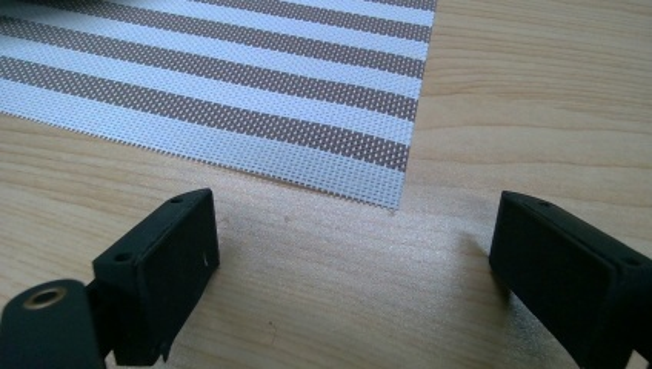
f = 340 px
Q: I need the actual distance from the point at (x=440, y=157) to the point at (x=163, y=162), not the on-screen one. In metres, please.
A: 0.10
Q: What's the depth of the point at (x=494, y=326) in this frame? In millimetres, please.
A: 92
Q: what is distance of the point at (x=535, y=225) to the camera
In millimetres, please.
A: 70
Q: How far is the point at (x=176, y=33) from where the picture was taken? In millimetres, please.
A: 149
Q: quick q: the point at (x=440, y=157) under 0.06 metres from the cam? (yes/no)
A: no
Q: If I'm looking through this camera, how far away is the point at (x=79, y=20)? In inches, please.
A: 6
